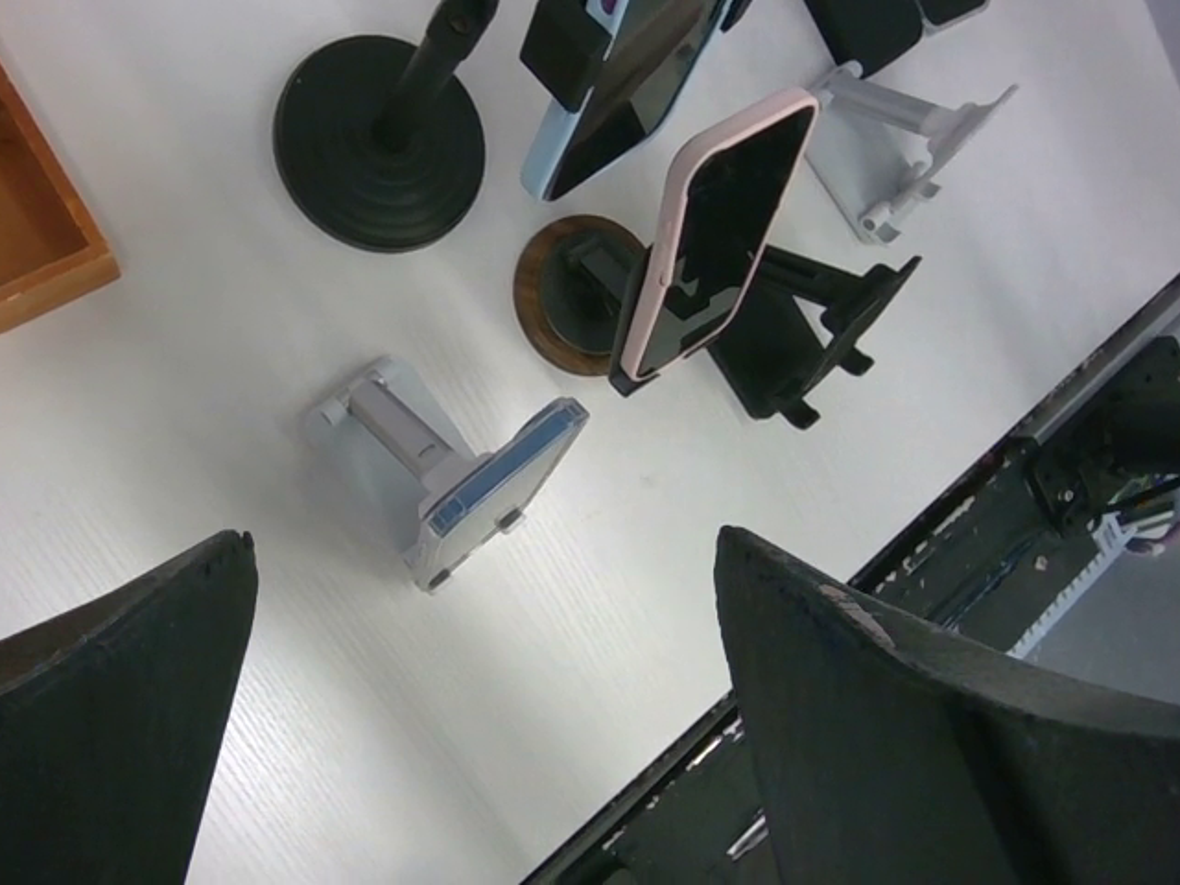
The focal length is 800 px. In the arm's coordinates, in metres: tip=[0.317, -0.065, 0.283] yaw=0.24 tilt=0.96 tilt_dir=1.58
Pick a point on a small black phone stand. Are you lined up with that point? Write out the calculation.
Small black phone stand: at (377, 128)
Spot straight below the gripper: (318, 504)
Gap right in the image ≈ 0.026 m
Gap up in the image ≈ 0.188 m
Image right, in the arm's axes = (cos(yaw), sin(yaw)) = (cos(0.24), sin(0.24)) = (0.971, 0.238)
Image up, in the arm's axes = (-sin(yaw), cos(yaw)) = (-0.238, 0.971)
Move = gap right * image right + gap up * image up = 0.026 * (0.971, 0.238) + 0.188 * (-0.238, 0.971) = (-0.019, 0.189) m
New position = tip + move = (0.317, -0.065) + (-0.019, 0.189) = (0.298, 0.124) m
Length of the move = sqrt((-0.019)^2 + 0.189^2) = 0.190 m
Lined up (within 0.02 m)? 0.190 >= 0.02, so no
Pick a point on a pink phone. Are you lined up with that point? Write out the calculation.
Pink phone: at (734, 165)
Spot straight below the gripper: (318, 504)
Gap right in the image ≈ 0.145 m
Gap up in the image ≈ 0.134 m
Image right, in the arm's axes = (cos(yaw), sin(yaw)) = (cos(0.24), sin(0.24)) = (0.971, 0.238)
Image up, in the arm's axes = (-sin(yaw), cos(yaw)) = (-0.238, 0.971)
Move = gap right * image right + gap up * image up = 0.145 * (0.971, 0.238) + 0.134 * (-0.238, 0.971) = (0.109, 0.165) m
New position = tip + move = (0.317, -0.065) + (0.109, 0.165) = (0.426, 0.100) m
Length of the move = sqrt(0.109^2 + 0.165^2) = 0.198 m
Lined up (within 0.02 m)? 0.198 >= 0.02, so no
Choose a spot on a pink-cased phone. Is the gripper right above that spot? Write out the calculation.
Pink-cased phone: at (762, 115)
Spot straight below the gripper: (318, 504)
Gap right in the image ≈ 0.150 m
Gap up in the image ≈ 0.151 m
Image right, in the arm's axes = (cos(yaw), sin(yaw)) = (cos(0.24), sin(0.24)) = (0.971, 0.238)
Image up, in the arm's axes = (-sin(yaw), cos(yaw)) = (-0.238, 0.971)
Move = gap right * image right + gap up * image up = 0.150 * (0.971, 0.238) + 0.151 * (-0.238, 0.971) = (0.110, 0.182) m
New position = tip + move = (0.317, -0.065) + (0.110, 0.182) = (0.427, 0.117) m
Length of the move = sqrt(0.110^2 + 0.182^2) = 0.213 m
Lined up (within 0.02 m)? 0.213 >= 0.02, so no
